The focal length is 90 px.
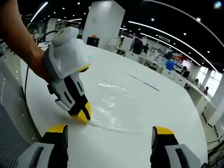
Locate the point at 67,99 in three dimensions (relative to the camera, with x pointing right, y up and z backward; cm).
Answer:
(-8.7, -3.0, -15.1)

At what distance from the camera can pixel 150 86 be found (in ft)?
1.760

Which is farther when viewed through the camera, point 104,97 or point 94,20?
point 94,20

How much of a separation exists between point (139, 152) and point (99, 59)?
2.384 ft

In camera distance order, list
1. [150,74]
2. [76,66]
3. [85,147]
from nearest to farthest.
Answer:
[76,66]
[85,147]
[150,74]

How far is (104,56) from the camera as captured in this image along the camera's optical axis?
89.0 cm

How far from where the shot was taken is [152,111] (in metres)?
0.316

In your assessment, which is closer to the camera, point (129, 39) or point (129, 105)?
point (129, 105)

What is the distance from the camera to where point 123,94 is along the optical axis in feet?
1.175

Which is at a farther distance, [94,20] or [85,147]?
[94,20]

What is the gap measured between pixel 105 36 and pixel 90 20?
0.784 metres

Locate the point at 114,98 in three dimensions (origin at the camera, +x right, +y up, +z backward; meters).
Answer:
(0.010, -0.054, -0.322)

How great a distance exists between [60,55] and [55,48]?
14 millimetres

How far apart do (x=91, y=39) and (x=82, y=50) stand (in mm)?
2605

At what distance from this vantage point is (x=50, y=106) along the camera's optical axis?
193 millimetres

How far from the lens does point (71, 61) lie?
107 mm

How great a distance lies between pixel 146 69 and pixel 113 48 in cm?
212.2

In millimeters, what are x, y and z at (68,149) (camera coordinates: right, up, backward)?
(-88, -134, -123)

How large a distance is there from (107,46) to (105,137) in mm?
2866

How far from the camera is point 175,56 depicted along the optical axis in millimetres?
4412

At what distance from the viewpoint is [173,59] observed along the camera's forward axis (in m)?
4.469

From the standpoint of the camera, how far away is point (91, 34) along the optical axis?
7.655ft

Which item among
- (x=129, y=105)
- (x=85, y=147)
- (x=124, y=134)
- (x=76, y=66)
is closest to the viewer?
(x=76, y=66)
